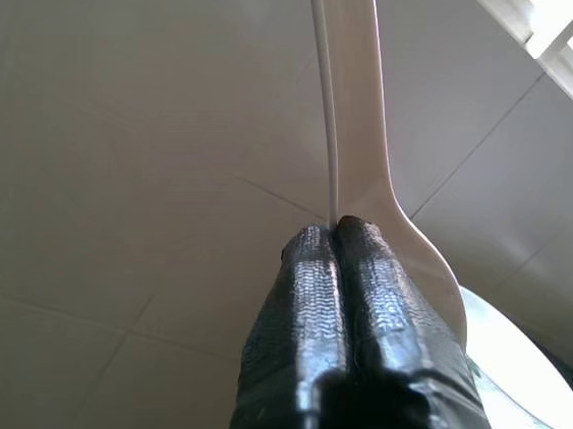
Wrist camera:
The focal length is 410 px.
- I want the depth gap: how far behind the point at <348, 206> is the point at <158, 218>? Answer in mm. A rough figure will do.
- about 285 millimetres
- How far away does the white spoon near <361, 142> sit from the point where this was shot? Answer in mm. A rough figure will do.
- about 116 millimetres
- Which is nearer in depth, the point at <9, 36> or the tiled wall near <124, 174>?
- the point at <9, 36>
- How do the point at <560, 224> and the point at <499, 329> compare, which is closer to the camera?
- the point at <499, 329>
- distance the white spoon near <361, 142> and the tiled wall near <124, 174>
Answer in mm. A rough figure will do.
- about 308 millimetres
